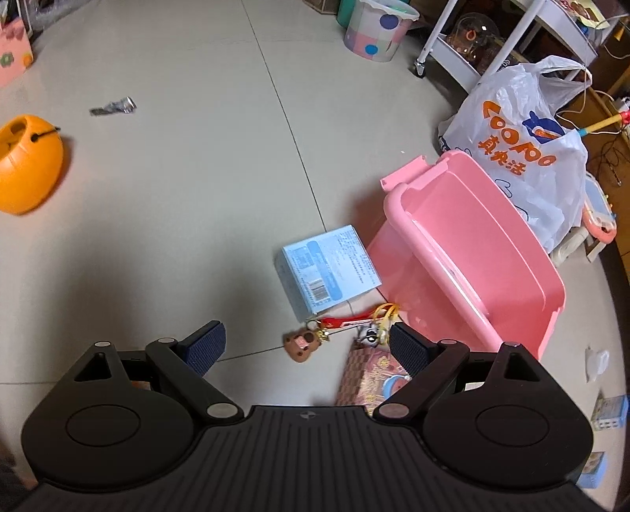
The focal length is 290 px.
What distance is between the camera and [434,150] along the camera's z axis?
1.853 feet

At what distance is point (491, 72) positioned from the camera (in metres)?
0.45

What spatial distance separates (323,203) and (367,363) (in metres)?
0.25

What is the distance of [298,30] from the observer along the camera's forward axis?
0.68m

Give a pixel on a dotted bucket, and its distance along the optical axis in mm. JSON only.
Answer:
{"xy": [377, 29], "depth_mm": 578}

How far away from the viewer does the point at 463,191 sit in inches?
14.49

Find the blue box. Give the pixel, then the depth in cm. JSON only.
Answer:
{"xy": [328, 268], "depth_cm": 32.4}

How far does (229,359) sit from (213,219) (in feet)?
0.63

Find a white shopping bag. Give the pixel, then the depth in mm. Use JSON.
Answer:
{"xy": [524, 158], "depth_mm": 395}

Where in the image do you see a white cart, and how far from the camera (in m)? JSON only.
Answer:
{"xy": [460, 63], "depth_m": 0.551}

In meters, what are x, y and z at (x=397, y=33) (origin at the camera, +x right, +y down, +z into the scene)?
(0.242, -0.595, 0.586)

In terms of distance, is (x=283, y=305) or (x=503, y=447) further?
(x=283, y=305)

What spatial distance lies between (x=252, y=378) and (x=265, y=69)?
0.61 m

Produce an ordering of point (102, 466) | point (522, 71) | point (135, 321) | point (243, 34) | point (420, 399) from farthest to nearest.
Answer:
1. point (243, 34)
2. point (522, 71)
3. point (135, 321)
4. point (420, 399)
5. point (102, 466)

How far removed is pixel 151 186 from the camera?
1.295 feet

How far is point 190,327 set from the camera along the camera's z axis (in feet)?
1.10

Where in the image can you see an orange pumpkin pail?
(27, 166)

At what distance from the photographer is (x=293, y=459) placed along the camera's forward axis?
46mm

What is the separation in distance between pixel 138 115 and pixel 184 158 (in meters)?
0.17

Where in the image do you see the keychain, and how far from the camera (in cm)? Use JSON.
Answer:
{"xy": [301, 344], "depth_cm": 32.9}

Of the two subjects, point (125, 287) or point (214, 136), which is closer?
point (125, 287)

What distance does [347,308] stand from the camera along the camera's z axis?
15.28 inches

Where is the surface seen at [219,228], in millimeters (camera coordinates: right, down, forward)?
(-122, -39, 393)
